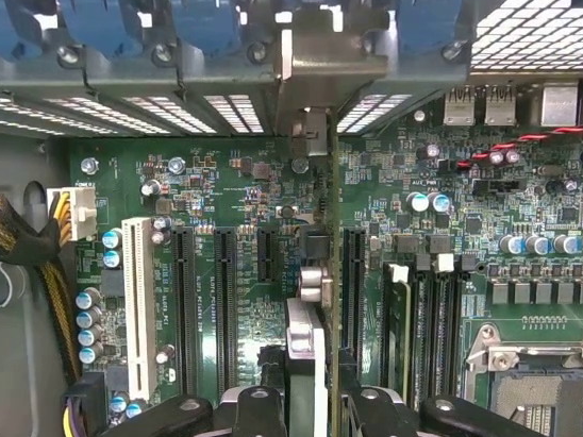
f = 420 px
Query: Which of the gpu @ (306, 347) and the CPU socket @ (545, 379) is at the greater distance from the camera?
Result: the CPU socket
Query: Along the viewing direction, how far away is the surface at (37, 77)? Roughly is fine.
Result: 0.09 m
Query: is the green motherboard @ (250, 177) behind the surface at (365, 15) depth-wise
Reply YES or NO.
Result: YES
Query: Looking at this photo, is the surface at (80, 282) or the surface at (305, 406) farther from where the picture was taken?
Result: the surface at (80, 282)
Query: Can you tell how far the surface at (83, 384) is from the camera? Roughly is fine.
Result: 0.20 m
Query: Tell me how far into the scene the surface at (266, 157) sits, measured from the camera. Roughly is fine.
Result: 0.20 m
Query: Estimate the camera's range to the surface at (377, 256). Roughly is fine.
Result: 0.20 m
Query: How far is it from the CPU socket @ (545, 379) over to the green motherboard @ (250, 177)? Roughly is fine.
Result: 0.18 m
